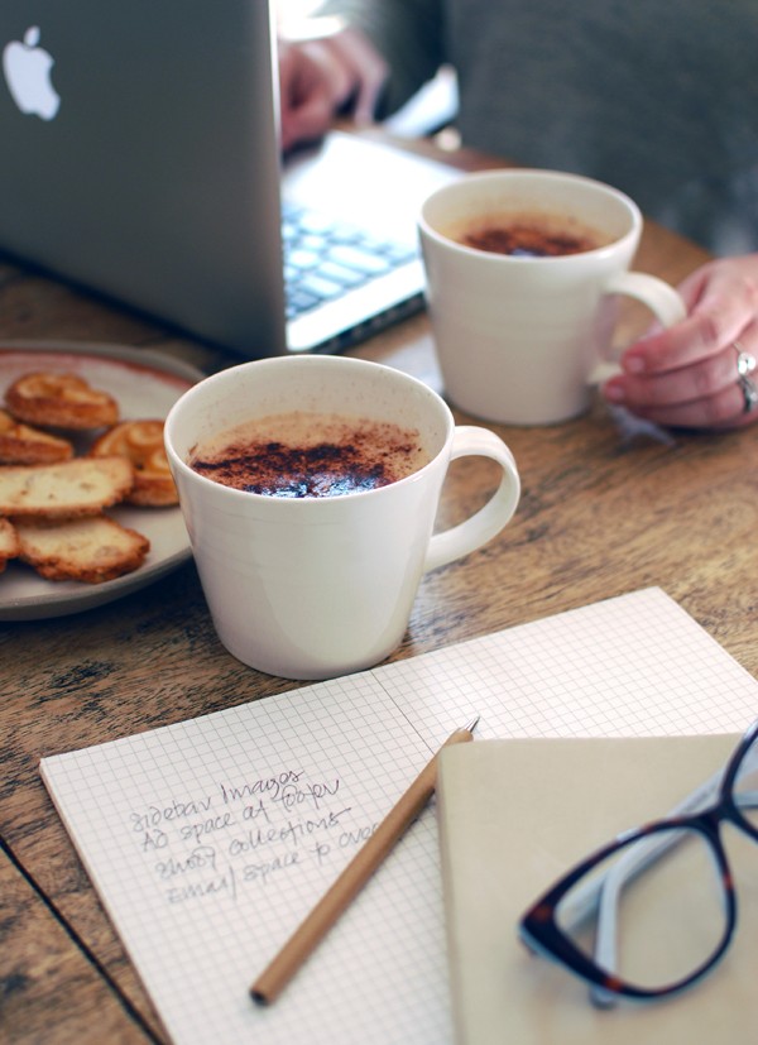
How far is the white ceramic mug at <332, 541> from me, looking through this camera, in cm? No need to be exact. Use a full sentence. The estimated depth of the white ceramic mug at <332, 541> from the camera is 50 cm.
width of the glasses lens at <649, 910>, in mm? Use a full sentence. To fit around the glasses lens at <649, 910>, the fingers should spread 44 mm.
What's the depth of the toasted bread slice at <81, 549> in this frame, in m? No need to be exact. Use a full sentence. The toasted bread slice at <81, 549> is at a depth of 0.57 m.
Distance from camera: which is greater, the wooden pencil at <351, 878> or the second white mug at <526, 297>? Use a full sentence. Ranking the wooden pencil at <351, 878> and the second white mug at <526, 297> by depth, the farther comes out as the second white mug.
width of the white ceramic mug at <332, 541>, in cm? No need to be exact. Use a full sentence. Side to side, the width of the white ceramic mug at <332, 541> is about 10 cm.
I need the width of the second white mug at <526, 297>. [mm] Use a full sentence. To fit around the second white mug at <526, 297>, the fingers should spread 106 mm.
